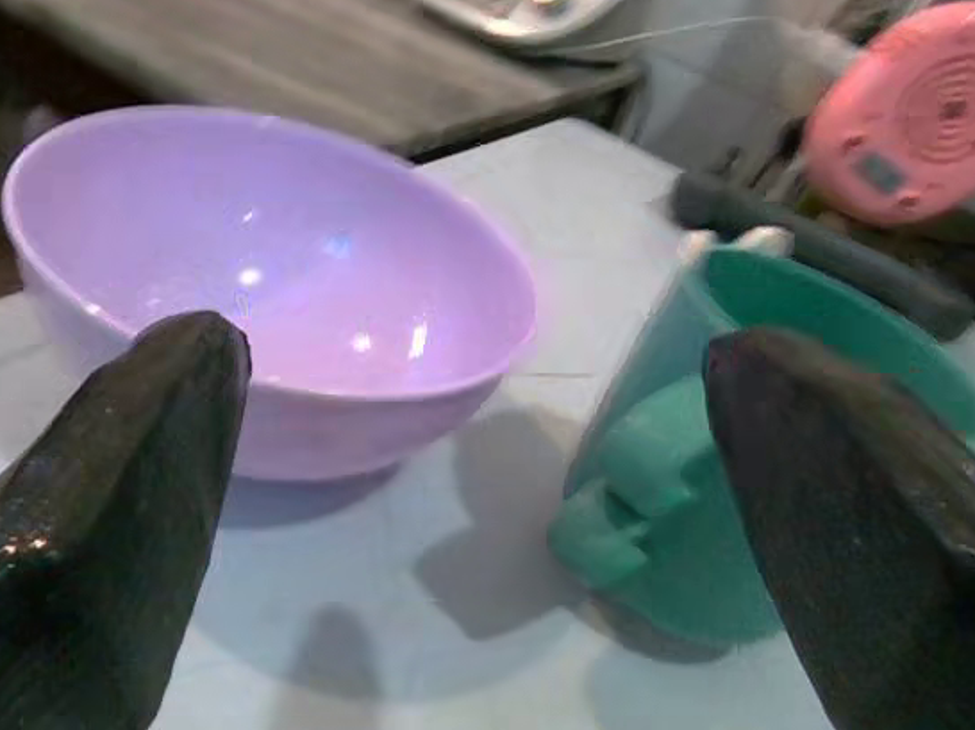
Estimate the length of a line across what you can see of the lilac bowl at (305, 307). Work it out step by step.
Actual size ≈ 13.2 cm
Edges: (42, 138), (471, 414)
Apparent size = sqrt((471 - 42)^2 + (414 - 138)^2) = 510 px
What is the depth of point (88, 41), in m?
0.487
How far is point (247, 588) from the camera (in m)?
0.184
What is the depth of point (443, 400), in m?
0.169
